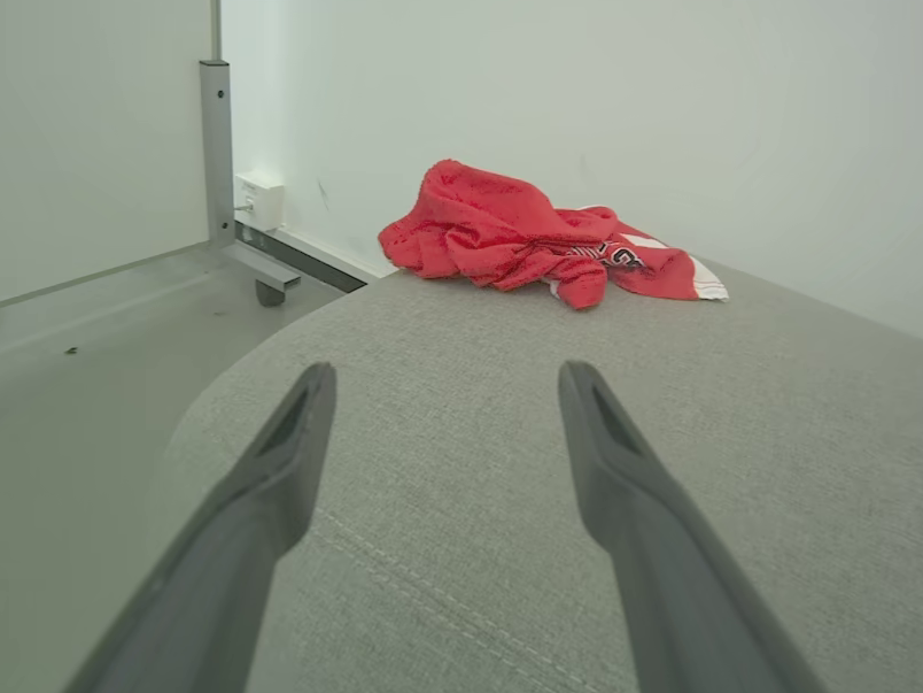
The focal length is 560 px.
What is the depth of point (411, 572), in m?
0.24
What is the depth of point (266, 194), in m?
1.05
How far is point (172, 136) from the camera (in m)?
0.85
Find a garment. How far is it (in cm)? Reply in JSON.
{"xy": [482, 230], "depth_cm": 40.7}
